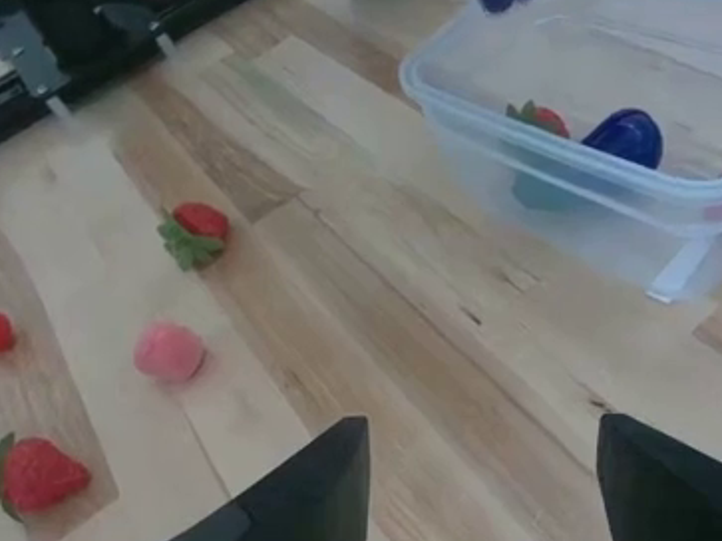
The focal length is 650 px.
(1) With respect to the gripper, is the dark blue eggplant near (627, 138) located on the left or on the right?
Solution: The side of the gripper that the dark blue eggplant near (627, 138) is on is the right.
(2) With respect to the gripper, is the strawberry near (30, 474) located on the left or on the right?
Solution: The side of the gripper that the strawberry near (30, 474) is on is the left.
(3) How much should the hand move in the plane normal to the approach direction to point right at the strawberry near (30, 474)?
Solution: To center the strawberry near (30, 474) on the tool axis, the gripper moves 19.0 centimetres to the left and 10.9 centimetres down.
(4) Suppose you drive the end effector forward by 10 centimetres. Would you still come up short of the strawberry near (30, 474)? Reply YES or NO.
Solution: YES
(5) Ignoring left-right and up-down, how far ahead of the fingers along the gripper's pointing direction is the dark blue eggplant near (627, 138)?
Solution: The remaining forward travel before the fingers are even with the dark blue eggplant near (627, 138) is 22.6 centimetres.
